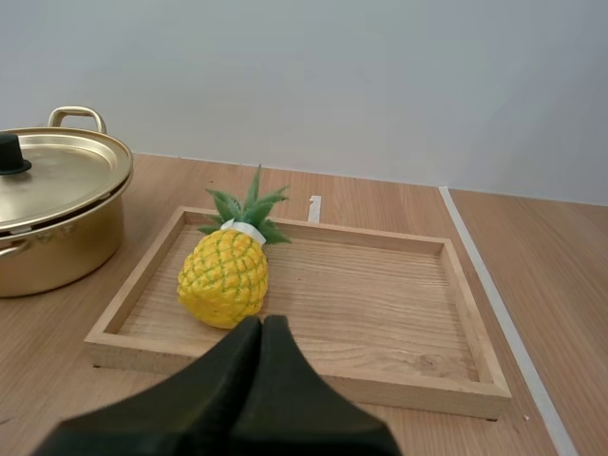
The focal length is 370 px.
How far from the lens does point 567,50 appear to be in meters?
0.38

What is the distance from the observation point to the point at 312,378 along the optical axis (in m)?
0.07

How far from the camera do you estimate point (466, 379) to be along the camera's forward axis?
243 millimetres

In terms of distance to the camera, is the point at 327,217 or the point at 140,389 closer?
the point at 140,389

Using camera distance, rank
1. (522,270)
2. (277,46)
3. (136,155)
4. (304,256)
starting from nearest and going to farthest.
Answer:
(304,256), (522,270), (277,46), (136,155)

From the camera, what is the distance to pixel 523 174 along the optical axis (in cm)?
46.2

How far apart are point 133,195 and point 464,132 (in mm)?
389

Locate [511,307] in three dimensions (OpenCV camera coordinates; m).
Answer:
(0.175, 0.064, 0.312)

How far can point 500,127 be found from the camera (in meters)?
0.43

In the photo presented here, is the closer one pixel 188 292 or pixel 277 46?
pixel 188 292

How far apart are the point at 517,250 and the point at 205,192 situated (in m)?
0.34

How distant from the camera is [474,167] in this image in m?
0.46

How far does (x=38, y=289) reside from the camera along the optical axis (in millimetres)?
273

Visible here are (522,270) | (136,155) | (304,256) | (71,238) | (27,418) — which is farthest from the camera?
(136,155)

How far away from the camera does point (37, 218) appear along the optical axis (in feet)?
0.77

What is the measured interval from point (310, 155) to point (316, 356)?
0.953 ft

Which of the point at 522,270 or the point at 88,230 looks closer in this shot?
the point at 88,230

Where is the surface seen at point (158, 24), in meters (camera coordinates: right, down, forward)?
(-0.161, -0.225, 0.395)

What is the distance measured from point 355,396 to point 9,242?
0.24 metres

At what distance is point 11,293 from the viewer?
26.8 centimetres

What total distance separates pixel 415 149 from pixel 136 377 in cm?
38.4

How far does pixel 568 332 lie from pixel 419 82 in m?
0.29

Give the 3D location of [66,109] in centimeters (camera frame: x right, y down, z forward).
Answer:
(-23.3, -11.8, 35.2)
